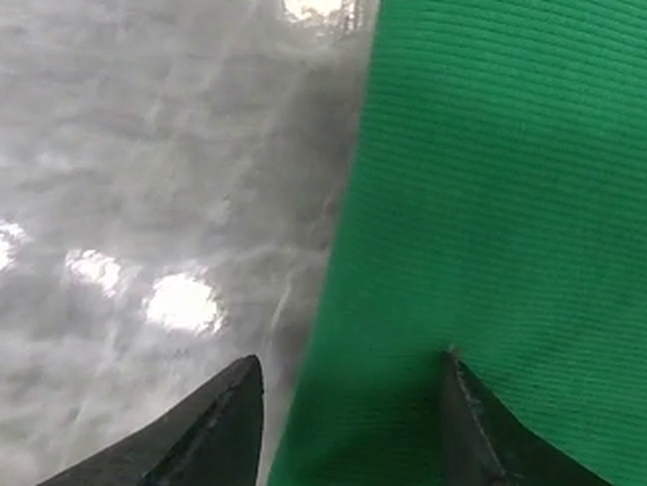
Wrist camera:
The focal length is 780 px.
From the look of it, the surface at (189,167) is 163 millimetres from the camera.
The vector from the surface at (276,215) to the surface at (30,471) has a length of 81 millimetres.
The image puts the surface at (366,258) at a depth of 150 millimetres.
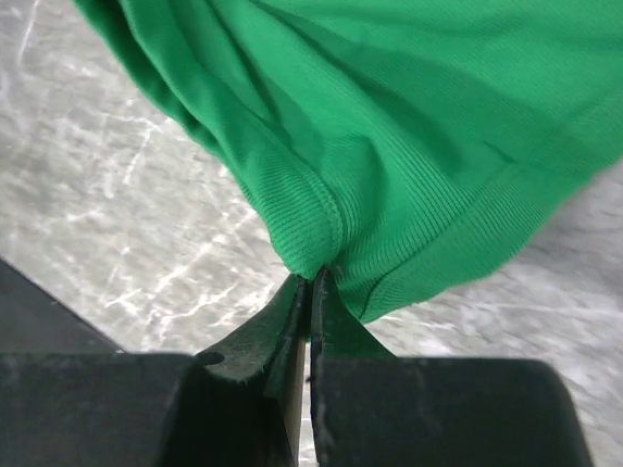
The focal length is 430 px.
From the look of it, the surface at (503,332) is 216 millimetres from the camera.
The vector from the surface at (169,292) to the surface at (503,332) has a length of 221 millimetres.
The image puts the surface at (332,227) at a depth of 151 millimetres.
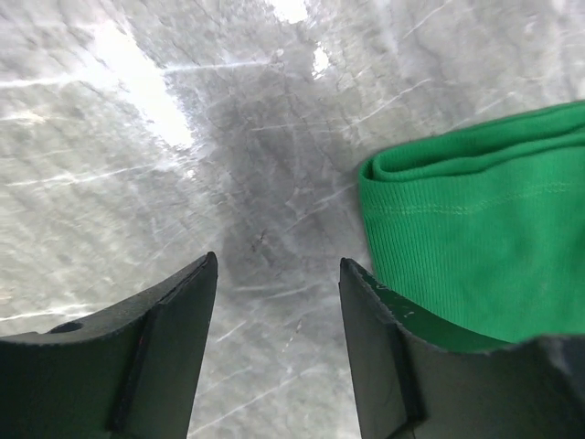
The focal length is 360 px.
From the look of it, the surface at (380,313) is 89 millimetres from the camera.
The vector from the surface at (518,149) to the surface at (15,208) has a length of 214 millimetres.
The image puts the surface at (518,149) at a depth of 148 millimetres.
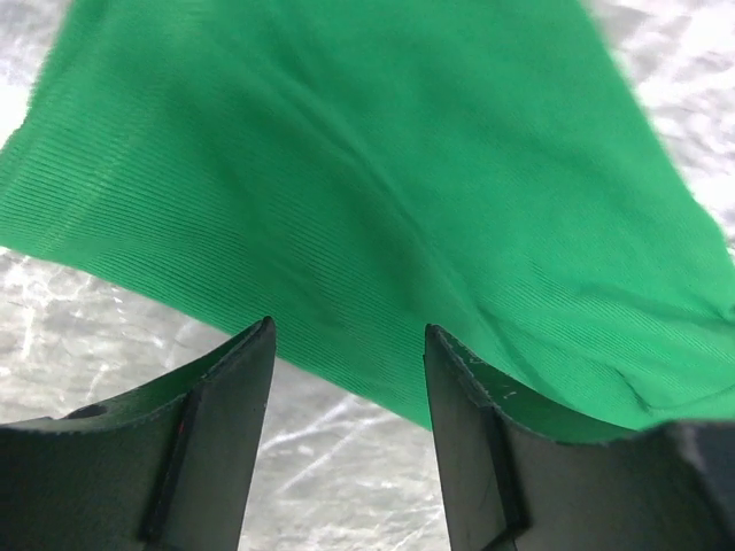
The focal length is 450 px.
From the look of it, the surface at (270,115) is 140 millimetres from the camera.
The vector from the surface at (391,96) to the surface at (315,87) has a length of 26 millimetres.
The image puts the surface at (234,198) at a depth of 147 millimetres.
